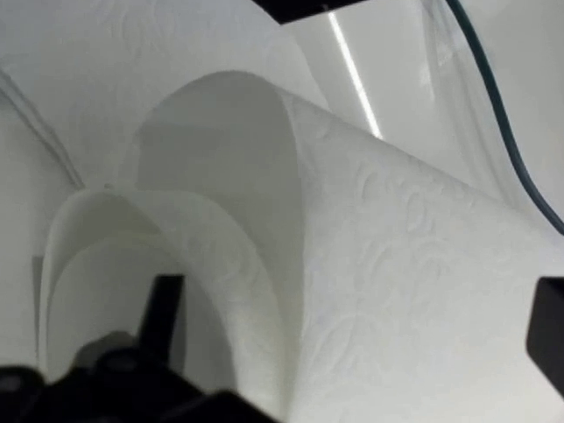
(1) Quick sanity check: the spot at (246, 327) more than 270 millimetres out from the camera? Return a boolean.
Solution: false
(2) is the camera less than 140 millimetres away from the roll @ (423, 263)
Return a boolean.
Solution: false
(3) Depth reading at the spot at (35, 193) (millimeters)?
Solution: ~244 millimetres
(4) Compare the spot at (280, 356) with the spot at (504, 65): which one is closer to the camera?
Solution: the spot at (280, 356)
